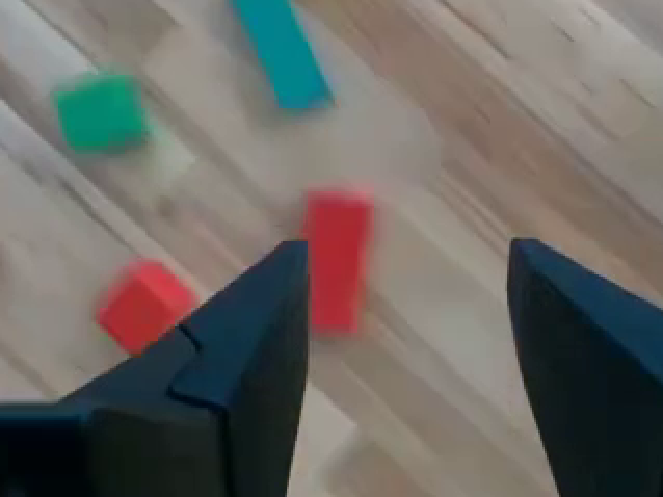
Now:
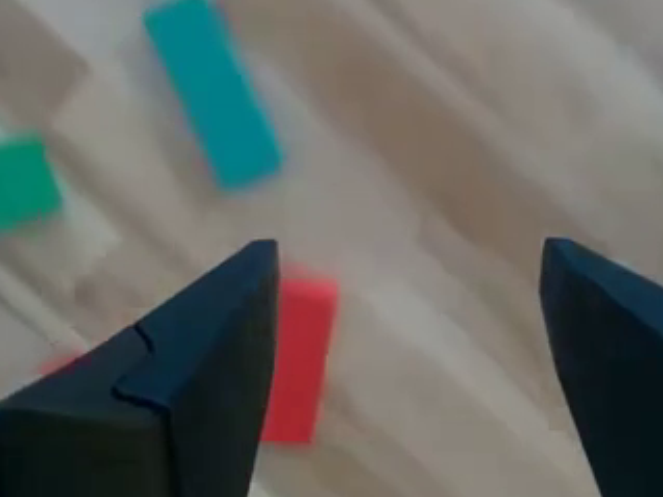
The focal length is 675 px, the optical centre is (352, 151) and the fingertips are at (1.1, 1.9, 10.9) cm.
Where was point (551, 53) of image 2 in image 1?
[547, 8]
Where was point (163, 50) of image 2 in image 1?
[237, 6]
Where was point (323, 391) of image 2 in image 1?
[359, 291]
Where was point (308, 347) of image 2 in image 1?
[345, 248]
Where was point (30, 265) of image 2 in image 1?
[117, 183]
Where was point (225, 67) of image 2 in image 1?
[288, 20]
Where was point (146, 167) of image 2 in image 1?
[220, 102]
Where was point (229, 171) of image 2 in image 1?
[288, 104]
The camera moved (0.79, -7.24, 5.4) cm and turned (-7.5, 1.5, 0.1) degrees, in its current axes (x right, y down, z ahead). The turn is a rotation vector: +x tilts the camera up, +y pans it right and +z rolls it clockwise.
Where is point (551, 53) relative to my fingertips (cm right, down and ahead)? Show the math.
Match in image 1: (547, 8)
Lens distortion: small
With the camera's turn undone = (547, 8) rotated by (7.5, -1.5, -0.1) degrees = (535, -86)
Shift in y = -86 - 53 = -139 px
Pixels from centre = -86 - 151 = -237 px
Depth = (focal length * move down - pixels from centre * move ahead) / shift = (675 * (-7.24) - (-237) * 5.4) / (-139) = (-4887 - (-1279.8)) / (-139) = -3607.2 / (-139) = 26.0 cm
Right of the camera = (x - centre x) * depth / focal length = (551 - 352) * 26.0 / 675 = 7.7 cm
Down from the camera = (y - centre y) * depth / focal length = (53 - 151) * 26.0 / 675 = -3.8 cm
Offset = (right, down, depth) - fingertips = (7.7, -3.8, 26.0) - (1.1, 1.9, 10.9) = (6.6, -5.7, 15.1) cm
If I closed now, would that point be between the fingertips? no
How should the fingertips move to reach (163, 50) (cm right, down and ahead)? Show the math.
Match in image 1: (237, 6)
Lens distortion: small
With the camera's turn undone = (237, 6) rotated by (7.5, -1.5, -0.1) degrees = (214, -90)
Shift in y = -90 - 50 = -140 px
Pixels from centre = -90 - 151 = -241 px
Depth = (focal length * move down - pixels from centre * move ahead) / shift = (675 * (-7.24) - (-241) * 5.4) / (-140) = (-4887 - (-1301.4)) / (-140) = -3585.6 / (-140) = 25.6 cm
Right of the camera = (x - centre x) * depth / focal length = (163 - 352) * 25.6 / 675 = -7.2 cm
Down from the camera = (y - centre y) * depth / focal length = (50 - 151) * 25.6 / 675 = -3.8 cm
Offset = (right, down, depth) - fingertips = (-7.2, -3.8, 25.6) - (1.1, 1.9, 10.9) = (-8.3, -5.7, 14.7) cm
If I closed now, would that point be between the fingertips? no
